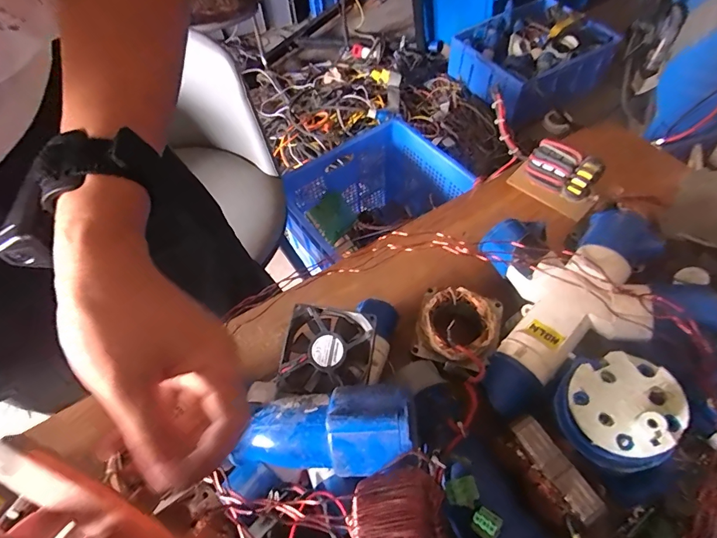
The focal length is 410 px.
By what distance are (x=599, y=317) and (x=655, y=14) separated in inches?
57.11

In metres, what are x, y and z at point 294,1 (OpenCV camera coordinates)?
(-0.329, -1.396, 2.122)

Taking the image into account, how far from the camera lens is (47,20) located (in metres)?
0.273

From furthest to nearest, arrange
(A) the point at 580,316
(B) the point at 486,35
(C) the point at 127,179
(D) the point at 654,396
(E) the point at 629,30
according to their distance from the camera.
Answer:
(B) the point at 486,35
(E) the point at 629,30
(A) the point at 580,316
(D) the point at 654,396
(C) the point at 127,179

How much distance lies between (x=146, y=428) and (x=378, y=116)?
155.6 cm

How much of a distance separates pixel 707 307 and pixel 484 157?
127.9 centimetres

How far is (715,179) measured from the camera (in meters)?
0.426

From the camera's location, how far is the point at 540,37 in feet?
5.244

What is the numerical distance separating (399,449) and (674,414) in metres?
0.177

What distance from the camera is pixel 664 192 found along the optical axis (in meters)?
0.477

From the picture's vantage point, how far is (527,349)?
0.341m

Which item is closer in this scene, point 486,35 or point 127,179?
point 127,179

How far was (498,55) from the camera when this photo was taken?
1552mm

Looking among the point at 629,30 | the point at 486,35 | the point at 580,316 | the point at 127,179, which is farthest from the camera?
the point at 486,35

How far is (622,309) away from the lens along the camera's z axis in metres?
0.337

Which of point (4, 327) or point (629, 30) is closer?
point (4, 327)

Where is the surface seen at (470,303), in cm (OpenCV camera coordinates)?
(11.3, 3.4, 40.7)

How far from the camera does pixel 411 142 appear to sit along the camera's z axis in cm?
113.6

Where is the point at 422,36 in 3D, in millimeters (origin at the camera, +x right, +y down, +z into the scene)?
(296, -1067, 1868)

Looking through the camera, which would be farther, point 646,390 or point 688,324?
point 688,324

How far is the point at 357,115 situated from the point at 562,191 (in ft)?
4.039

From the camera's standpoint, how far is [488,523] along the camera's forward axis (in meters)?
0.271

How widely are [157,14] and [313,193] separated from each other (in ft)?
2.958
